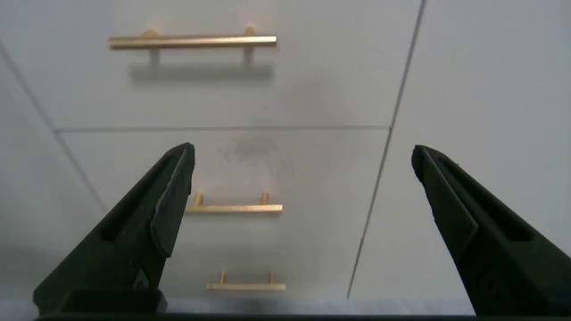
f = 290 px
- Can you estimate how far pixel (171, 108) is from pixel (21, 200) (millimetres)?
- 304 mm.
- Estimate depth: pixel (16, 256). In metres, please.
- 0.551 m.
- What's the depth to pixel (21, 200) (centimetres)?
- 42.9 cm.
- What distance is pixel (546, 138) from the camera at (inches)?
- 14.7 in.
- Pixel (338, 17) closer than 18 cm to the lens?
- No.
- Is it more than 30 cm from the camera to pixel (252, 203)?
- Yes.
